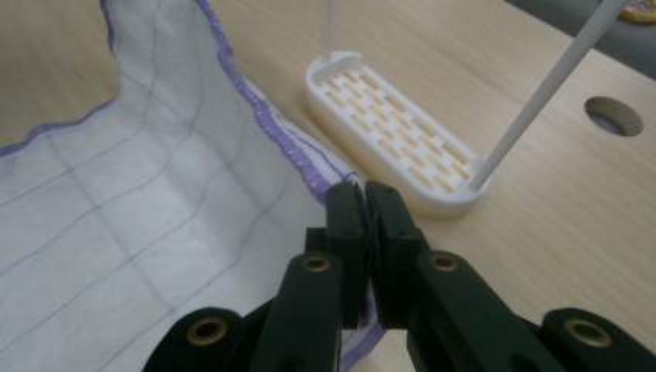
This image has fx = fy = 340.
Taking the spot at pixel (350, 281) as the reference, the spot at pixel (568, 254) is farther away by 0.146 m.
In this image, the depth of the spot at pixel (104, 72) is roughly 0.292 m.
The distance between the camera and the spot at pixel (351, 312) comes out to 0.076 m.
